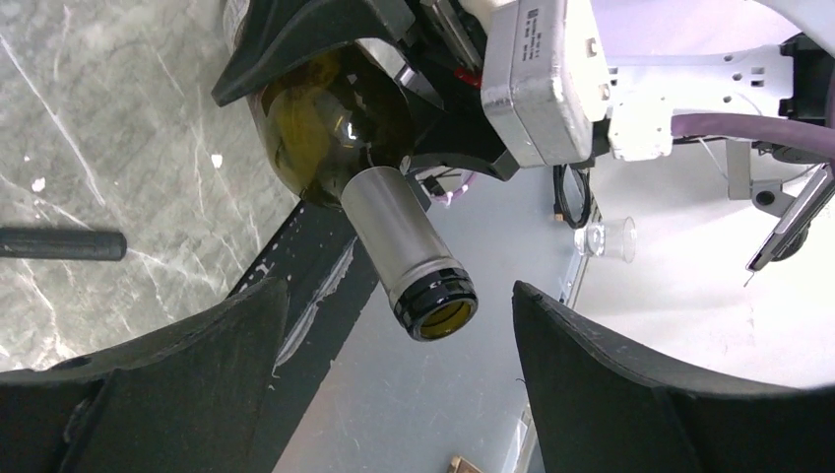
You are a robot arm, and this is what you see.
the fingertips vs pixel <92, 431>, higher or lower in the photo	higher
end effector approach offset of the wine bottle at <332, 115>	7.1 centimeters
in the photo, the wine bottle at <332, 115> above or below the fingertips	above
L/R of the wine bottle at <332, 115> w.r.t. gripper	left
